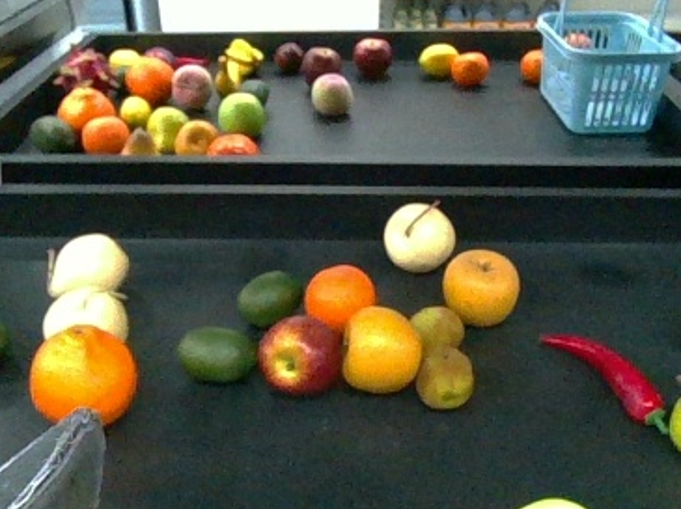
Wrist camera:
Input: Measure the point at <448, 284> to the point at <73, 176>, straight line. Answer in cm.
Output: about 58.2 centimetres
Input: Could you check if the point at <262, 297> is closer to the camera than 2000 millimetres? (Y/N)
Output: Y
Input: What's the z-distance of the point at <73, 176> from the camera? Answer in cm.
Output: about 107.6 centimetres
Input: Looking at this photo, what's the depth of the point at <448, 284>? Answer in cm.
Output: about 83.0 centimetres
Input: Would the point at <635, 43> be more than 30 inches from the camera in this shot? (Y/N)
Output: Y
